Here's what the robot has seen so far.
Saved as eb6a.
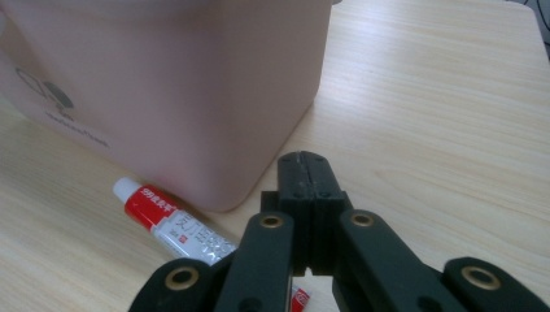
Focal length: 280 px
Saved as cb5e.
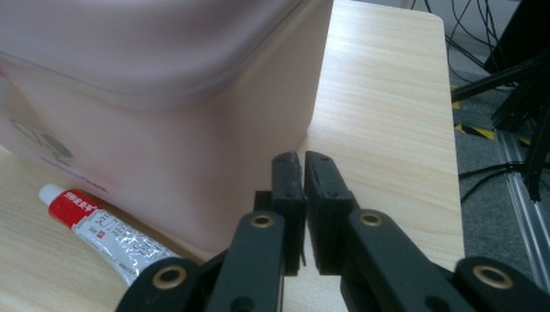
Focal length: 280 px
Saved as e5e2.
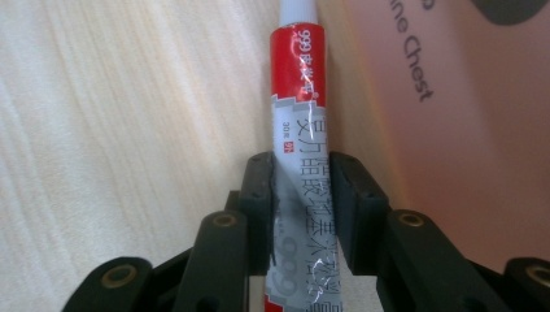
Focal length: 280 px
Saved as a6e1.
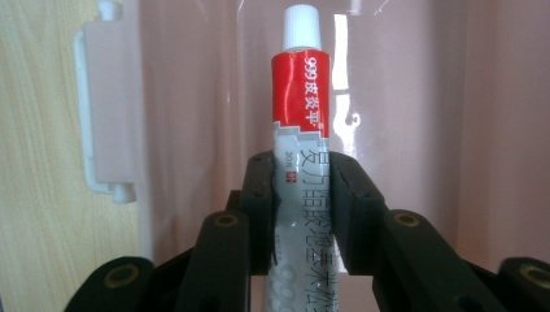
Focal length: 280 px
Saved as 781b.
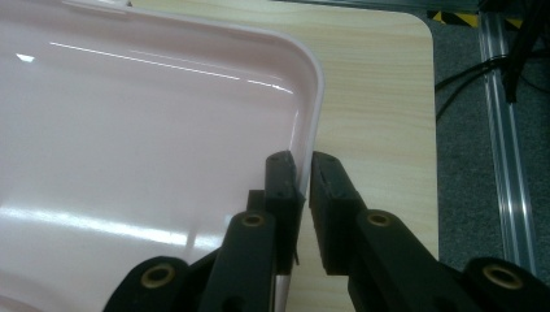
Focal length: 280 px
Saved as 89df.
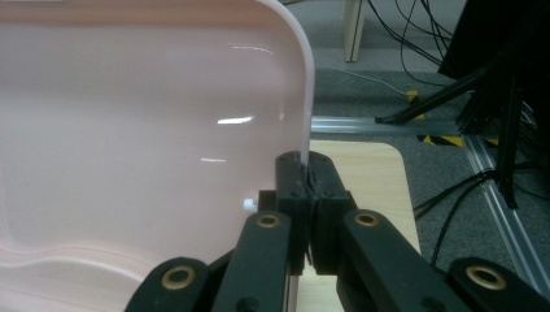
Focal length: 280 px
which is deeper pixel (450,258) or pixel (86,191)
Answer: Pixel (450,258)
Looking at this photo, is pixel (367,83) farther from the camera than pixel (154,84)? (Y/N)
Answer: Y
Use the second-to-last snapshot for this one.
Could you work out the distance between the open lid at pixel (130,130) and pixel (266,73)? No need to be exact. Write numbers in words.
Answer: Ninety-four millimetres
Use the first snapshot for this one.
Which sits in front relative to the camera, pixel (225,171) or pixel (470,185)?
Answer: Pixel (225,171)
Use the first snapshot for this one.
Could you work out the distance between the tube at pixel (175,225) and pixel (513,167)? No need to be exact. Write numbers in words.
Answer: Two hundred twenty-three millimetres
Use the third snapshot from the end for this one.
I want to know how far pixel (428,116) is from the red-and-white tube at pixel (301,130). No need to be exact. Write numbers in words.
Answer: One hundred thirty-four millimetres
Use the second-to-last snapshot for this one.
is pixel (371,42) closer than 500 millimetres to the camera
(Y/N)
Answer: Y
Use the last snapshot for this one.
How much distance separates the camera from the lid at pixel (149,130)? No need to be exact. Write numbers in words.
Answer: One hundred seventy-nine millimetres
